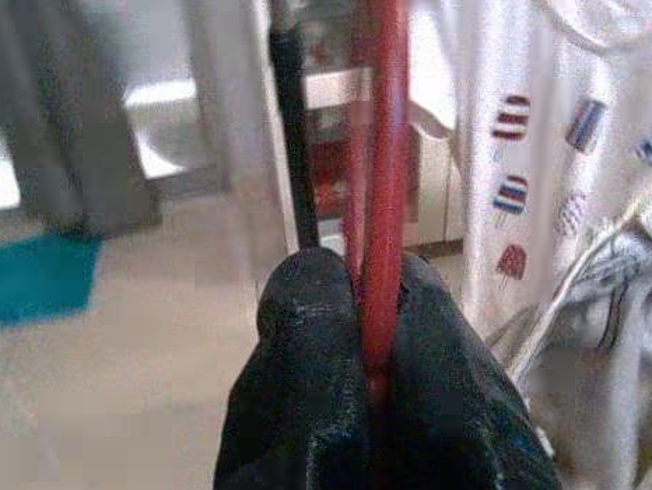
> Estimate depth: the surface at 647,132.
About 53.2 cm.
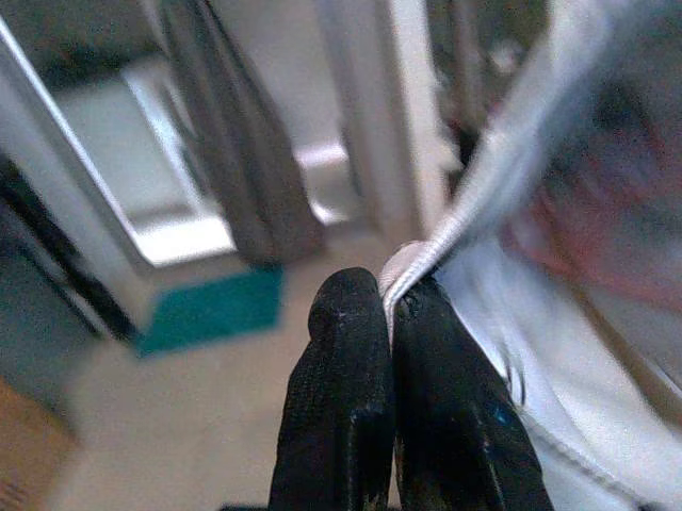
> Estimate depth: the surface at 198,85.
About 102.2 cm.
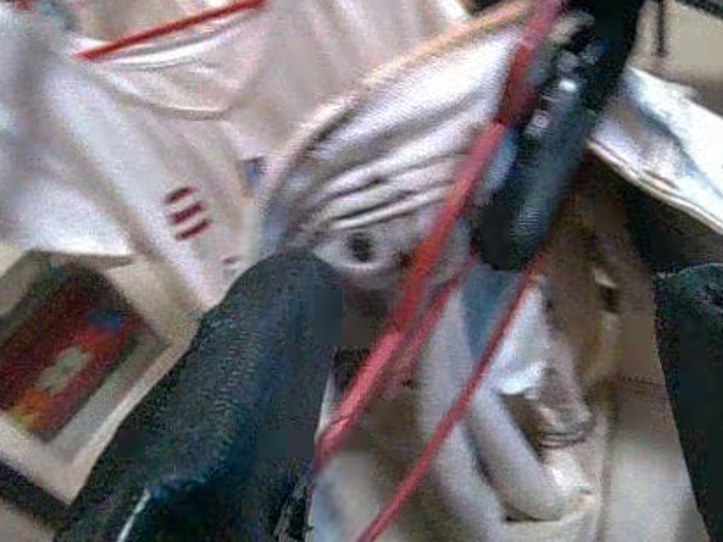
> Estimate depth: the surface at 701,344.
About 8.4 cm.
